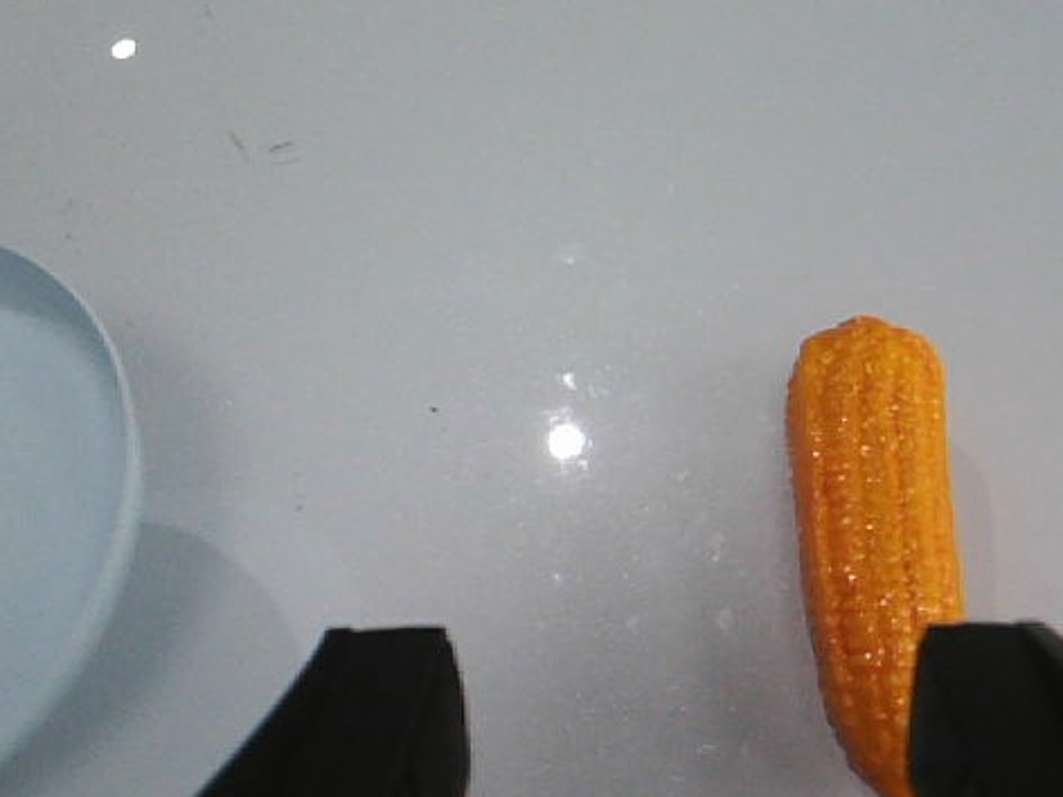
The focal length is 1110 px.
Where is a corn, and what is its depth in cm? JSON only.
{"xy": [863, 392], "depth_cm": 30.9}
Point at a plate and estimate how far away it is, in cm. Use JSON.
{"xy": [43, 449], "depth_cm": 39.5}
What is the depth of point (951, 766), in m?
0.096
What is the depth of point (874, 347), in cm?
31.7
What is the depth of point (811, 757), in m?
0.304
